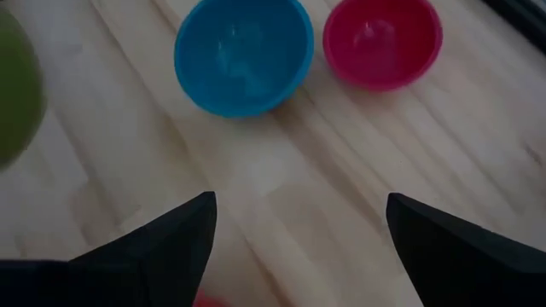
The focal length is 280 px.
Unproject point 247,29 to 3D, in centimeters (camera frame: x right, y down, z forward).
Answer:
(-3.4, -15.4, 33.9)

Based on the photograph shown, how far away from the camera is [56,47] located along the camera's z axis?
1.370 ft

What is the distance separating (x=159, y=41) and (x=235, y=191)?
0.782 feet

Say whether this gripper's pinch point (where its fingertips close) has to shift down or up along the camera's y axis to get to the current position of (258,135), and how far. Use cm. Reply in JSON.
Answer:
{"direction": "up", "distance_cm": 4.3}

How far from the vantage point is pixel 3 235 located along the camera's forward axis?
15.08 inches

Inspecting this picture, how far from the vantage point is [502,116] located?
0.296 meters

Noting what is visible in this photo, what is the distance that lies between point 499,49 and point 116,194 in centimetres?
49.2

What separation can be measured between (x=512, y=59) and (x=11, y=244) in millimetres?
668

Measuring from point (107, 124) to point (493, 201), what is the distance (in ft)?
1.564

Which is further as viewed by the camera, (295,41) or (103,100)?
(103,100)

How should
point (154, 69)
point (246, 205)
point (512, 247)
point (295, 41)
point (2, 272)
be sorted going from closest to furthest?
point (2, 272)
point (512, 247)
point (295, 41)
point (246, 205)
point (154, 69)

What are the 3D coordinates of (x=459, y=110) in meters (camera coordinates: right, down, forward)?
(0.203, -0.050, 0.305)

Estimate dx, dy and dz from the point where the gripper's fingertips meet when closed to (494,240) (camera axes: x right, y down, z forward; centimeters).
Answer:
(4.3, 0.2, -4.1)

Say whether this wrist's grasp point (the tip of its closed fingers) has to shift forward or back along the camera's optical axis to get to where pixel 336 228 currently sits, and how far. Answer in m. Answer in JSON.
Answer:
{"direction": "forward", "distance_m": 0.200}

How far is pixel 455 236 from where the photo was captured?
0.232 ft

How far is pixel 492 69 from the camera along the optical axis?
30.4 centimetres

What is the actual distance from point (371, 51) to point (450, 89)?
0.097m

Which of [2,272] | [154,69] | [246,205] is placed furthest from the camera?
[154,69]

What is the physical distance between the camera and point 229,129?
13.74 inches

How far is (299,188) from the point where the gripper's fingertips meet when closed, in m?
0.216

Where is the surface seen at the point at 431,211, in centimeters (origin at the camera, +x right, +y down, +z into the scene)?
(4.9, 1.8, 8.8)

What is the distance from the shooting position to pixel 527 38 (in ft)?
0.991

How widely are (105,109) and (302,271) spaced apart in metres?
0.339

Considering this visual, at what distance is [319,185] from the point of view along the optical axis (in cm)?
32.0

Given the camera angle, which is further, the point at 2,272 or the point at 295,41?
the point at 295,41

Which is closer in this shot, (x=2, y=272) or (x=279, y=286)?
(x=2, y=272)

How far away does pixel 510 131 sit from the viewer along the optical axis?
0.293 metres
